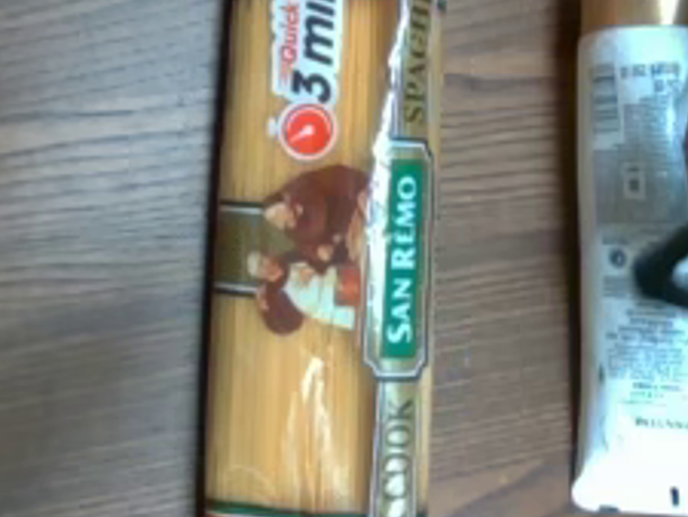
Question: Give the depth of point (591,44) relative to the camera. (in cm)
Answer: The depth is 37.3 cm.

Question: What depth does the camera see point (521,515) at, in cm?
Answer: I'd estimate 40.9 cm.

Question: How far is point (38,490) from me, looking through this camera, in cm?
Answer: It's about 35.1 cm away.

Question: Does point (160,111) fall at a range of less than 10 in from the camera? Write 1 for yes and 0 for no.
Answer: 0

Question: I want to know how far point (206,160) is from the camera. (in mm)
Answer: It's 360 mm away.

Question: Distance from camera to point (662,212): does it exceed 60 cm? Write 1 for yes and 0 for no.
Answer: 0

